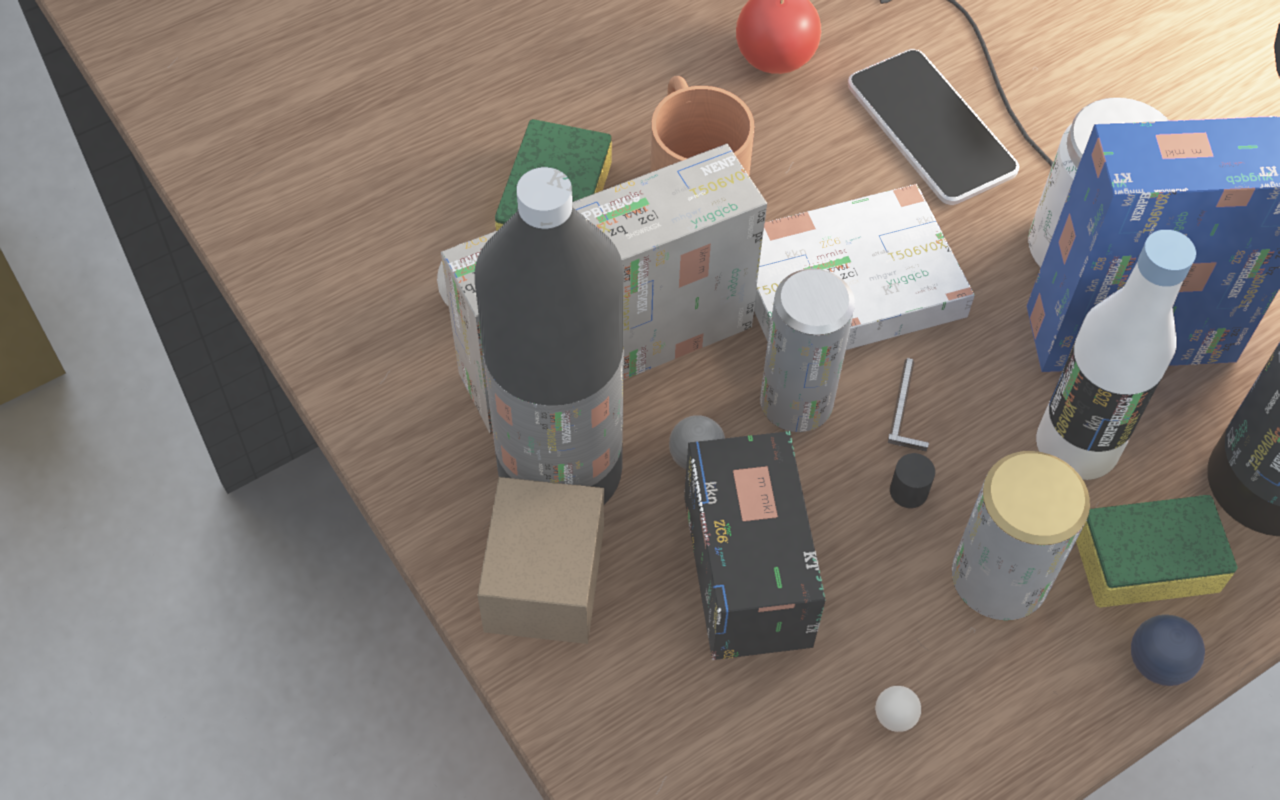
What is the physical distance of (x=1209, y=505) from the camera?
1121 millimetres

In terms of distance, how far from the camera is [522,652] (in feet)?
3.61

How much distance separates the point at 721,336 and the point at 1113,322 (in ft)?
0.98

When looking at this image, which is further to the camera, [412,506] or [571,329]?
[412,506]

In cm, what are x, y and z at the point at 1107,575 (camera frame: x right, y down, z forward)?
(30.8, 11.6, 109.3)

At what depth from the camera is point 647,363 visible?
120.8 centimetres

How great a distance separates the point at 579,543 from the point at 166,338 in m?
0.98

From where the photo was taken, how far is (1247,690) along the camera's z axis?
2.09 meters

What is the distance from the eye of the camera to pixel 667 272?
1122mm

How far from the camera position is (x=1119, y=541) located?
1.11 m

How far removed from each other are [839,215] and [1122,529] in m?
0.32

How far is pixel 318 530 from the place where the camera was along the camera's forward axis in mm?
2195

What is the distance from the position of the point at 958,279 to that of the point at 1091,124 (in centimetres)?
14.5

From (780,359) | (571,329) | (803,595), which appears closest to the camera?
(571,329)

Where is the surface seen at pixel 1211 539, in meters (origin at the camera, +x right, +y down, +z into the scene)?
(0.382, 0.093, 1.108)

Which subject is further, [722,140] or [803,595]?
[722,140]

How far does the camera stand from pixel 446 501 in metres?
1.16

